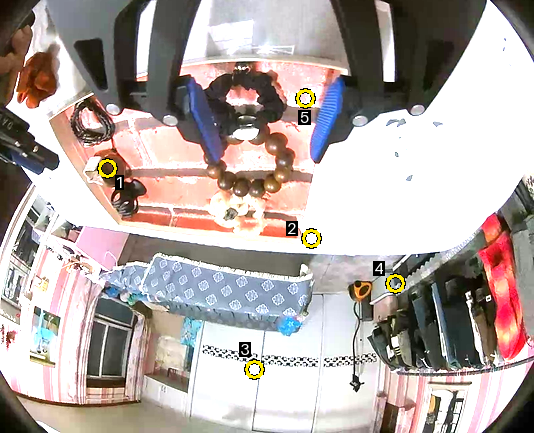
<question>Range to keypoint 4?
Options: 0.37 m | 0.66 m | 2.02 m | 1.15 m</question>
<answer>2.02 m</answer>
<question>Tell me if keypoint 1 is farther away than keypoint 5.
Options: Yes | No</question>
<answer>Yes</answer>
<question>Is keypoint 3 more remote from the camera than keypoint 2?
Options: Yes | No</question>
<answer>Yes</answer>
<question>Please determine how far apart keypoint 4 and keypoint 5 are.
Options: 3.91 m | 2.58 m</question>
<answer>2.58 m</answer>
